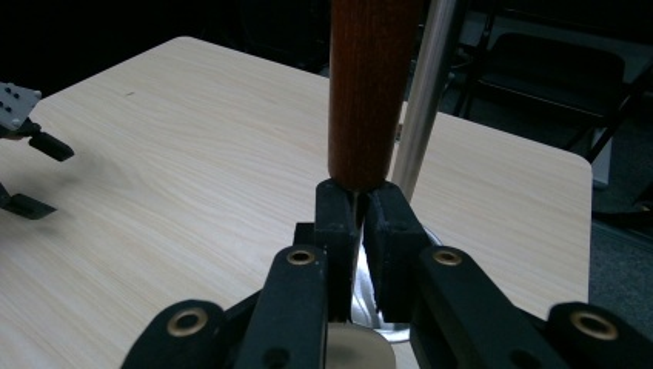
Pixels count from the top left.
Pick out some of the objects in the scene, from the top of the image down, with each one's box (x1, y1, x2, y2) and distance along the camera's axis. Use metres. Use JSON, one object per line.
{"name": "black chair", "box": [453, 0, 653, 163], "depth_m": 0.978}
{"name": "silver metal pole", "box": [393, 0, 468, 201], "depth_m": 0.169}
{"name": "black chair", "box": [202, 0, 330, 72], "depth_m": 1.752}
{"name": "black chair", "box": [591, 183, 653, 231], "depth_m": 1.068}
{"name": "shiny metal bowl", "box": [351, 228, 442, 343], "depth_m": 0.304}

